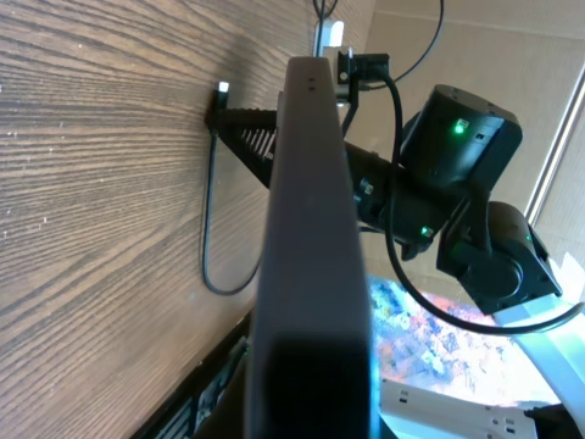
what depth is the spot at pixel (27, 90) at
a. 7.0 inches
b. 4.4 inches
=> a
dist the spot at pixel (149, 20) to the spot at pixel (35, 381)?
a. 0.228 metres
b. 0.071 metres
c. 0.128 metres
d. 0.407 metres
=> a
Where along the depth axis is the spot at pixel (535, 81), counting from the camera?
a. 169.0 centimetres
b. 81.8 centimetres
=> b
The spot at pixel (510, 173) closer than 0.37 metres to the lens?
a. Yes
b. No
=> b
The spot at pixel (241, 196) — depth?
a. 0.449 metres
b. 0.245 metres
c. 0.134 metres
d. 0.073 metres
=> a
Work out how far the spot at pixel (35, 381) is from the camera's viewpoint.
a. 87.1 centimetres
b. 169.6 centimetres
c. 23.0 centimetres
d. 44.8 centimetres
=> c
